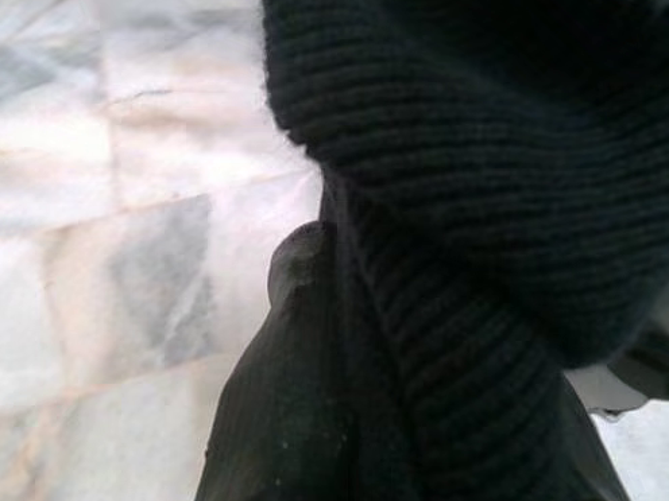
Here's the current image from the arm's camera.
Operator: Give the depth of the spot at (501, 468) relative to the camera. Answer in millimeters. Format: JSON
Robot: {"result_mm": 66}
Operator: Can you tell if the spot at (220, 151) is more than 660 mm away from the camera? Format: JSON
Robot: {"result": true}
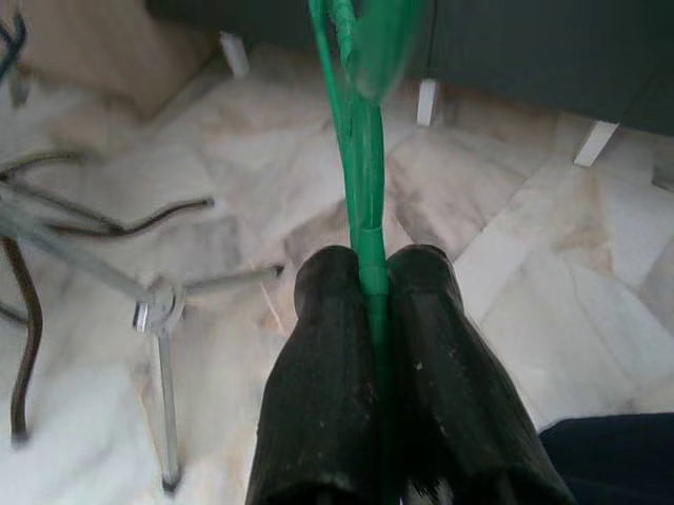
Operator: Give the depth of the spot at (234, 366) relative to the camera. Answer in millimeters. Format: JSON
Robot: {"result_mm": 795}
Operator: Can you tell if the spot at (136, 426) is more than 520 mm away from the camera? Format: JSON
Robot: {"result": true}
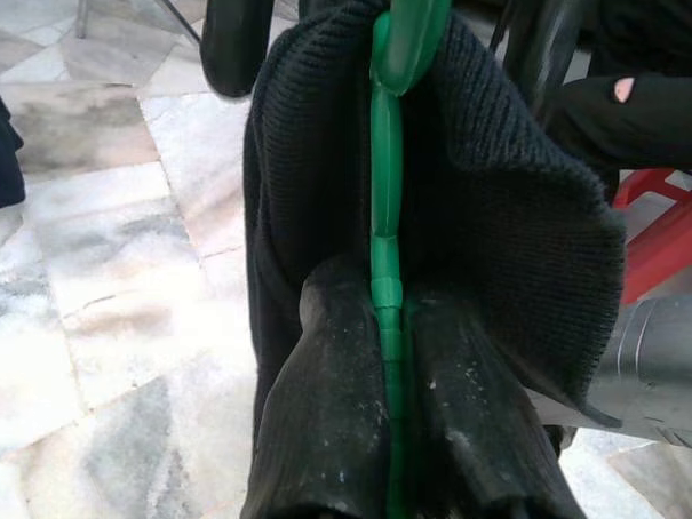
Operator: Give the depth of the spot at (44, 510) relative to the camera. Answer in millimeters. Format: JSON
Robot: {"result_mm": 682}
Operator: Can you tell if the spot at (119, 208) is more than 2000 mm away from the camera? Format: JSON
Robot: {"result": false}
